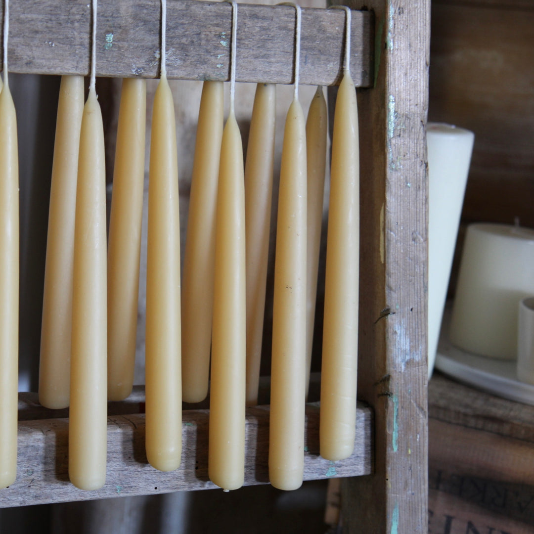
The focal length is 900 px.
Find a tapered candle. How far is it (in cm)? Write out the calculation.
Location: (91, 311)
Edges: (87, 487), (91, 89)
Size in pixels = √((91 − 87)² + (487 − 89)²) = 398 px
Actual size ≈ 22.9 cm
Depth = focal length × actual size ÷ size in pixels = 900 × 22.9 ÷ 398 = 51.8 cm
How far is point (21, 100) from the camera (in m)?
0.67
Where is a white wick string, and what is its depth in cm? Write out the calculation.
Location: (297, 49)
Edges: (296, 99), (298, 6)
Size in pixels = √((298 − 296)² + (99 − 6)²) = 93 px
Actual size ≈ 5.5 cm
Depth = focal length × actual size ÷ size in pixels = 900 × 5.5 ÷ 93 = 53.2 cm
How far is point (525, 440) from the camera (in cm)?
66.8
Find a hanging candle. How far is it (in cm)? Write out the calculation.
Location: (291, 305)
Edges: (284, 488), (298, 9)
Size in pixels = √((298 − 284)² + (488 − 9)²) = 479 px
Actual size ≈ 29.0 cm
Depth = focal length × actual size ÷ size in pixels = 900 × 29.0 ÷ 479 = 54.5 cm
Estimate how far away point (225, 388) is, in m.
0.54
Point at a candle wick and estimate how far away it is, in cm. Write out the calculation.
Location: (346, 38)
Edges: (345, 5), (348, 75)
Size in pixels = √((348 − 345)² + (75 − 5)²) = 70 px
Actual size ≈ 4.3 cm
Depth = focal length × actual size ÷ size in pixels = 900 × 4.3 ÷ 70 = 55.3 cm
